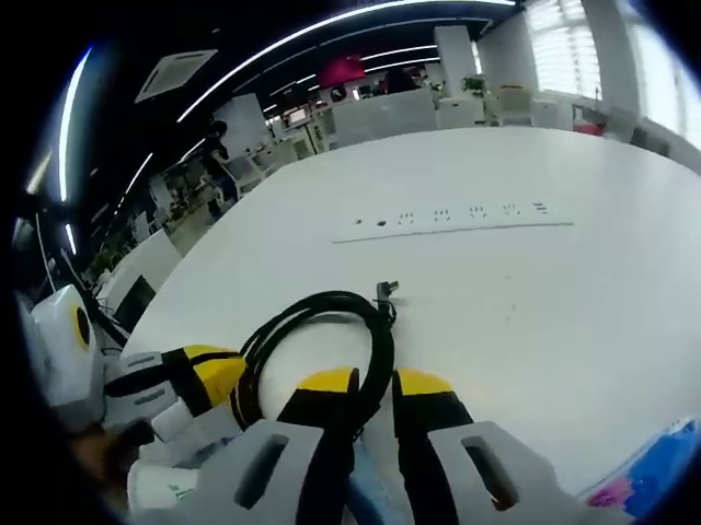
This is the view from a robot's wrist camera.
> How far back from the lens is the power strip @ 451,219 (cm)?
Roughly 25.0 centimeters.
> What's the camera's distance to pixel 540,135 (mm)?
About 483 millimeters from the camera.
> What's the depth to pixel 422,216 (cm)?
Somewhere near 27.1 centimeters.
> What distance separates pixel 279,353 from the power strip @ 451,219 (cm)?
Best guess: 22.3 centimeters.
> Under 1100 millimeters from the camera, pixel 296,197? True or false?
true
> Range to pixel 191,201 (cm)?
Estimated at 347.1 centimeters.
